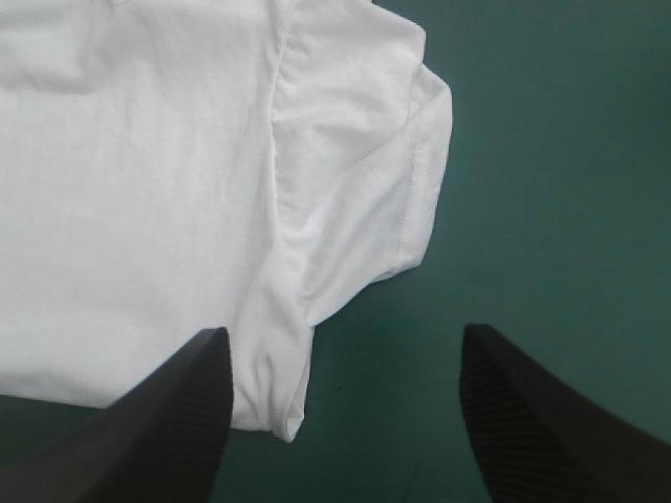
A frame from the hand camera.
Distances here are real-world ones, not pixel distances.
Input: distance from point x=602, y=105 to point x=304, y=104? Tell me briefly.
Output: roughly 18 cm
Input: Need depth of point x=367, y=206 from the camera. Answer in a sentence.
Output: It's roughly 29 cm from the lens.
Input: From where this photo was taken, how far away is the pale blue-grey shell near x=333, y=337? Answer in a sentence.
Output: The camera can't see the pale blue-grey shell from here.
